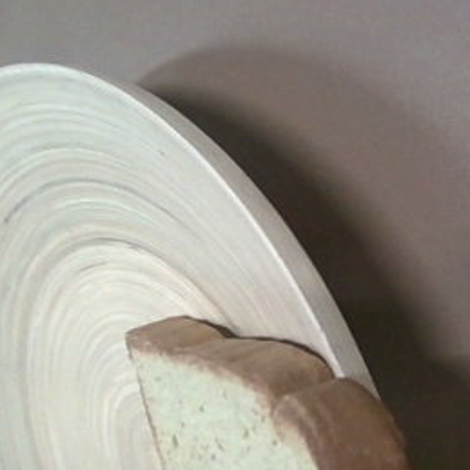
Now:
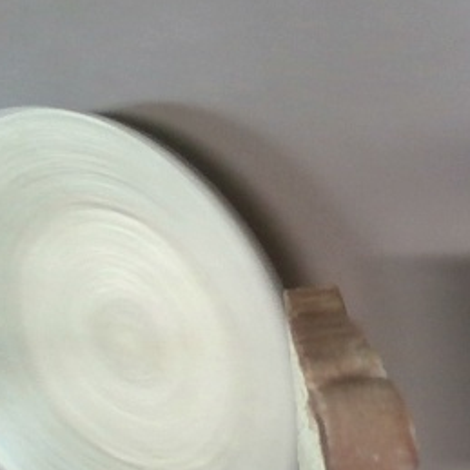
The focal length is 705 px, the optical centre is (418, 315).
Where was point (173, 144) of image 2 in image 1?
[208, 119]
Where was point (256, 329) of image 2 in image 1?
hidden
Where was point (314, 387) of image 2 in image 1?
moved
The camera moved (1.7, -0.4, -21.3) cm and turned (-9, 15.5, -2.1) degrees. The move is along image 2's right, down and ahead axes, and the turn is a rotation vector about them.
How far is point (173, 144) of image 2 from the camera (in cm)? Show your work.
Match in image 1: (208, 119)
Lens distortion: small
Without the rotation = (208, 119) rotated by (9, -15.5, 2.1) degrees = (-36, -57)
Parallax in x = -36 - 173 = -209 px
Pixels from centre = -36 - 418 = -454 px
Depth = (focal length * move right - pixels from centre * move ahead) / parallax = (705 * 1.7 - (-454) * (-21.3)) / (-209) = (1198.5 - 9670.2) / (-209) = -8471.7 / (-209) = 40.5 cm
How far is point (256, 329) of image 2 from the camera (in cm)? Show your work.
Match in image 1: hidden, so can't triangulate
Estimated depth ≈ 39.3 cm
